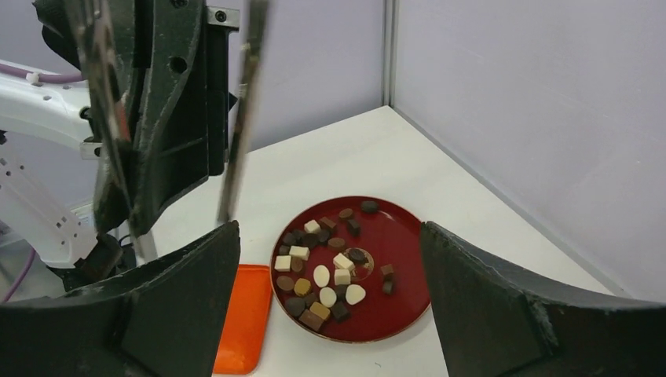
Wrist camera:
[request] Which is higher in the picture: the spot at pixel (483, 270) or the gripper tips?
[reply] In the picture, the gripper tips appear higher than the spot at pixel (483, 270).
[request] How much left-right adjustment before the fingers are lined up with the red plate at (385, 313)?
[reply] Maybe 3.5 inches to the right.
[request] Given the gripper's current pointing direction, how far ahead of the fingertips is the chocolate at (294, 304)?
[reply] Looks like 4.9 inches.
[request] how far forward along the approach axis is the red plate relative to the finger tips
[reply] 4.3 inches forward.
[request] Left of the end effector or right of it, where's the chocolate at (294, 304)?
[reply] Should be left.
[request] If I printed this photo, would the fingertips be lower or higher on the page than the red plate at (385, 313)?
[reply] The fingertips are higher in the photo.
